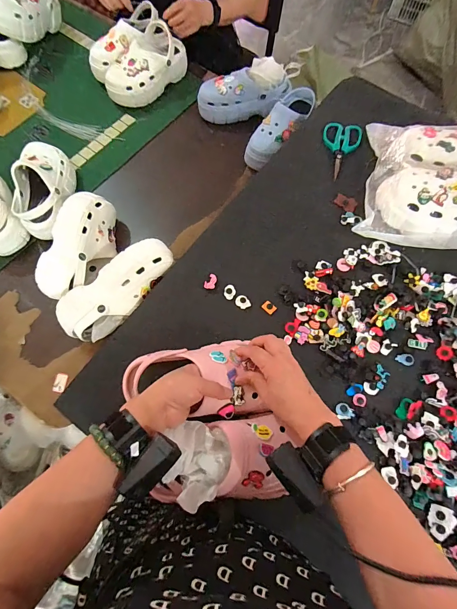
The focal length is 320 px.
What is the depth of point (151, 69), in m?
0.86
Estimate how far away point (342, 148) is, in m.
0.72
